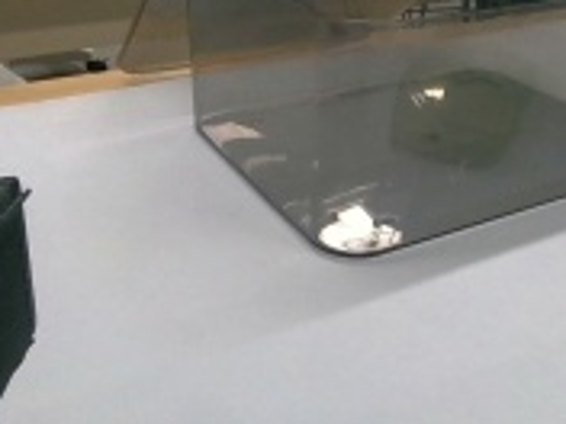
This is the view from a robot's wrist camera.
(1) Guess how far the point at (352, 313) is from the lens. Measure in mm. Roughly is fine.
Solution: 257 mm
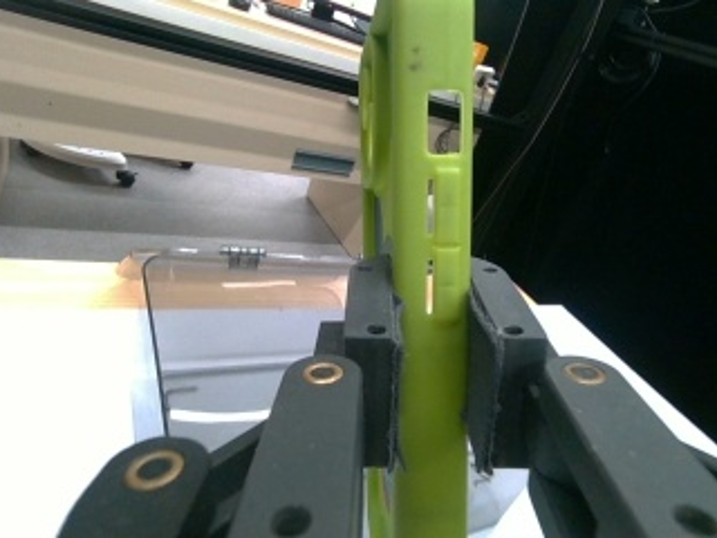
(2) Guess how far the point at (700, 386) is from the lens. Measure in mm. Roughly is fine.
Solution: 1211 mm
